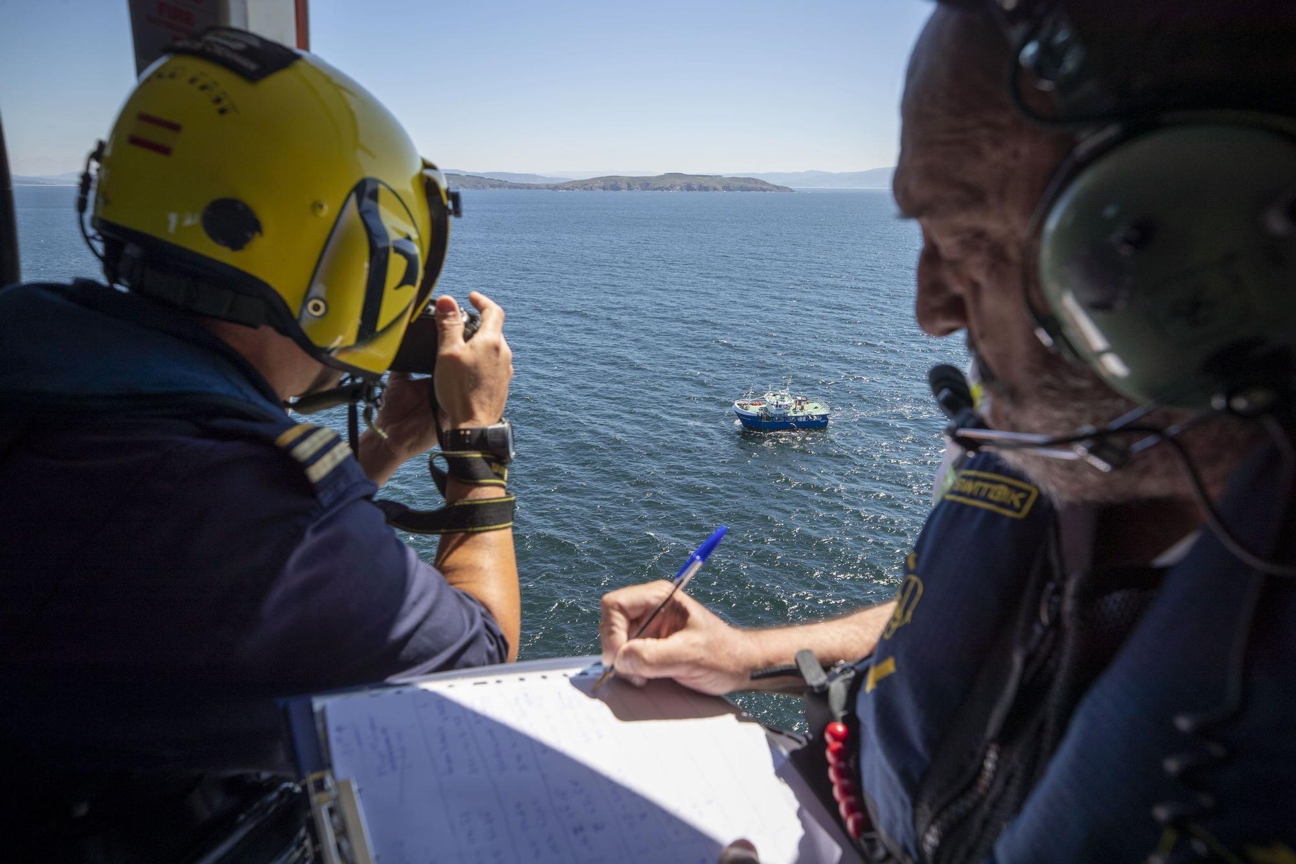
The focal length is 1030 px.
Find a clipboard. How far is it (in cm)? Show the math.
Position in the image: (549, 773)
Opposite edges: (293, 750), (833, 816)
Apparent span = √((833 - 293)² + (816 - 750)²) = 544 px
Actual span ≈ 27.1 cm
Distance from the camera = focal length · actual span / apparent span = 1030 · 27.1 / 544 = 51.3 cm
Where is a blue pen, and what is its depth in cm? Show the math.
Position in the image: (676, 586)
Opposite edges: (591, 691), (723, 525)
Apparent span = √((723 - 591)² + (691 - 525)²) = 212 px
Actual span ≈ 13.9 cm
Distance from the camera = focal length · actual span / apparent span = 1030 · 13.9 / 212 = 67.5 cm
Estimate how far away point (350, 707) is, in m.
0.533
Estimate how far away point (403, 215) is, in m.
0.664
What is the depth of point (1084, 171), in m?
0.355
